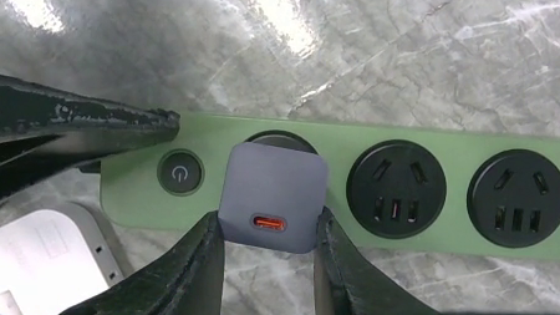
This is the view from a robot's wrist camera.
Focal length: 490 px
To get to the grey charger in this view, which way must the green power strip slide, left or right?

Right

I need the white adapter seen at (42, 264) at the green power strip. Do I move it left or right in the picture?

Right

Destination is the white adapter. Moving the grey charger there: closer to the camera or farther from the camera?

Farther

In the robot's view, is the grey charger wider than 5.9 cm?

No

